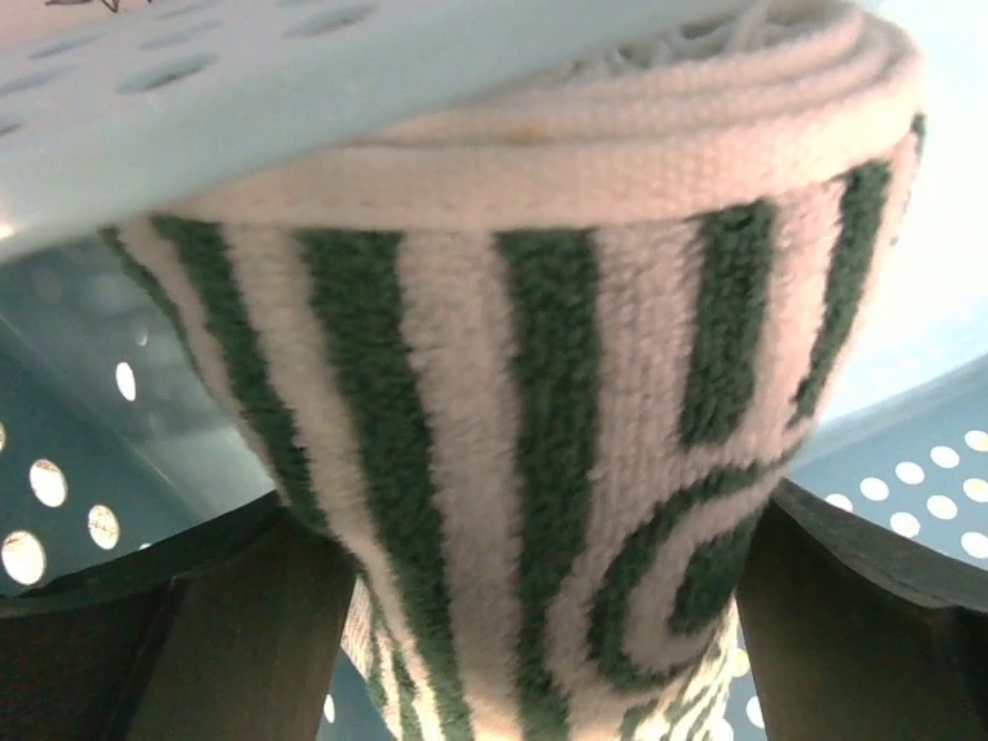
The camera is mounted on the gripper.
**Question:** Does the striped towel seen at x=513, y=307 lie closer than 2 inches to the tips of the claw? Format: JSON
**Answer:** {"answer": false}

